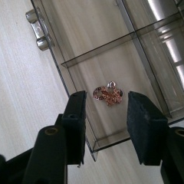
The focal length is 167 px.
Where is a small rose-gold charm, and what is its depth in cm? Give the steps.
Pixel: (109, 94)
Endpoints: (99, 99), (121, 90)
Size in the image = √((121 - 99)² + (99 - 90)²) = 24 px
True size ≈ 2.1 cm
Depth = focal length × true size / size in the image = 167 × 2.1 / 24 = 14.6 cm
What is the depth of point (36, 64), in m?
0.16
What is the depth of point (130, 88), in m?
0.15
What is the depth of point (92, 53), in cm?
15.2
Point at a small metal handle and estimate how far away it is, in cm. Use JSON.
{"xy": [36, 30], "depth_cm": 15.6}
